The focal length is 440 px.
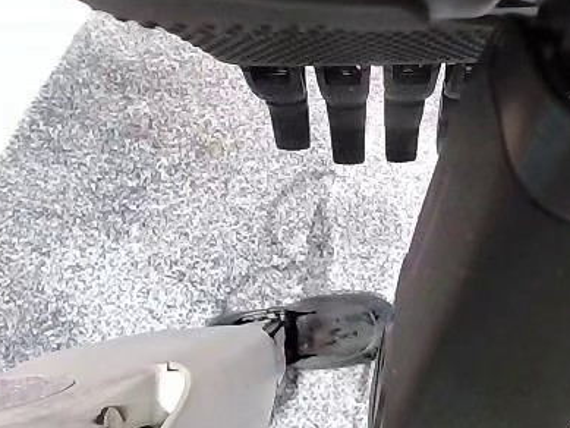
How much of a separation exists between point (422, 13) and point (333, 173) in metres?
0.438

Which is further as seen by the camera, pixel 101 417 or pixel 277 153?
pixel 277 153

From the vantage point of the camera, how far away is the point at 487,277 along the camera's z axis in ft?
0.173

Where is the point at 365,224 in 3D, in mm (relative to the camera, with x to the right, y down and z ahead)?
(87, 13, 475)

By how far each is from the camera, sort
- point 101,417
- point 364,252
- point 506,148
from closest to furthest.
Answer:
1. point 506,148
2. point 101,417
3. point 364,252

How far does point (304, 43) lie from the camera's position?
0.274 ft

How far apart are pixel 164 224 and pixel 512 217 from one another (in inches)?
18.73

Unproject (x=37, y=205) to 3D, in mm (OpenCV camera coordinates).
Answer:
(-246, -10, 520)

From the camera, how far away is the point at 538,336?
2.16 inches

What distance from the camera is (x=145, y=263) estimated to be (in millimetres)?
492

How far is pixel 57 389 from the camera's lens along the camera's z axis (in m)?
0.160

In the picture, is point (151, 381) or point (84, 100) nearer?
point (151, 381)

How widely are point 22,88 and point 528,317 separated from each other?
622 mm

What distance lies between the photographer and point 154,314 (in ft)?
1.567

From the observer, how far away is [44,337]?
0.483 meters

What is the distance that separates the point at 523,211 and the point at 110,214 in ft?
1.656

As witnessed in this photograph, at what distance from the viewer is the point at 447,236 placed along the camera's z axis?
0.058m

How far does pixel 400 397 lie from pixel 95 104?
54.1 centimetres

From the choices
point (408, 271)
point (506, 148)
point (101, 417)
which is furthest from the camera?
point (101, 417)

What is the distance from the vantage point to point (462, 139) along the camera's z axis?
0.189 ft

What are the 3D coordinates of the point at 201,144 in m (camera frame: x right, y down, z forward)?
(-0.089, -0.077, 0.519)

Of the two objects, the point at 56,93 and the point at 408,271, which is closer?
the point at 408,271

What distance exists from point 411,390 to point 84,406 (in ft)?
0.375
